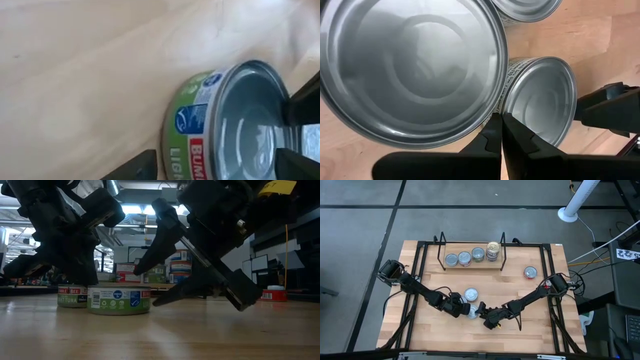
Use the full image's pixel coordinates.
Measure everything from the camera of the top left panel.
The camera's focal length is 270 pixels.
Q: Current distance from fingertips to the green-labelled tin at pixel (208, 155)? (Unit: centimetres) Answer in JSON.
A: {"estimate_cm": 0.3}
